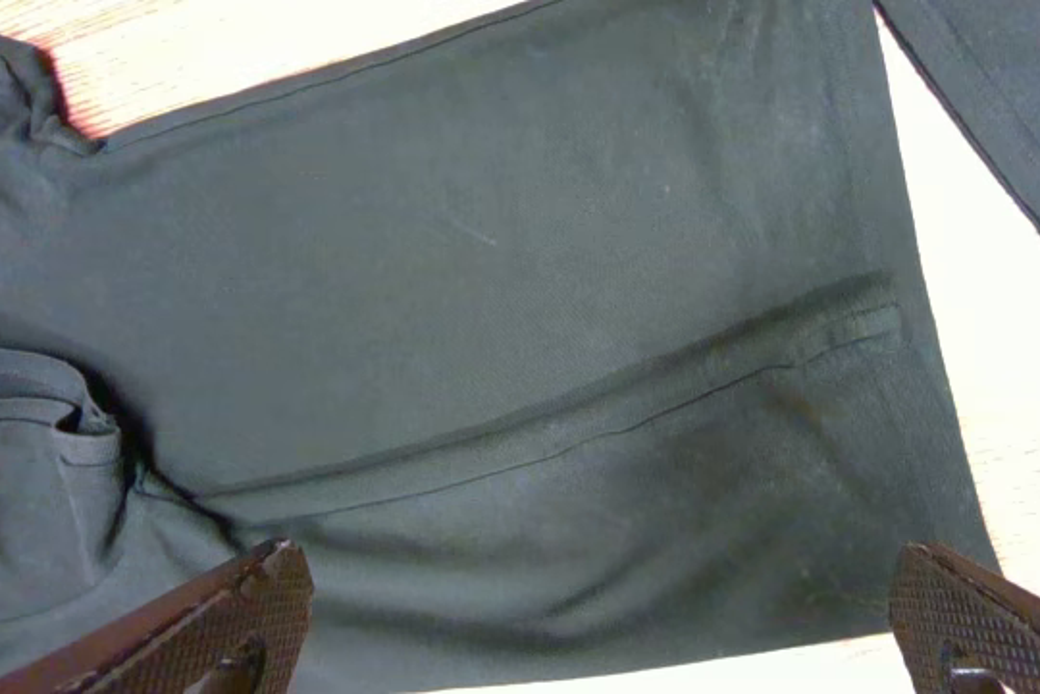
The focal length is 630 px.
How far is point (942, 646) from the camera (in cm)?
8.2
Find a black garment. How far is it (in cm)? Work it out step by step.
Pixel: (482, 290)
Endpoints: (84, 371), (928, 315)
Size in the image = sqrt((928 - 84)**2 + (371 - 315)**2) = 846 px
Real size ~ 41.8 cm
Distance from the camera = focal length * real size / size in the image = 630 * 41.8 / 846 = 31.1 cm
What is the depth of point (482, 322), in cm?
29.2
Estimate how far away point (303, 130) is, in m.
0.30
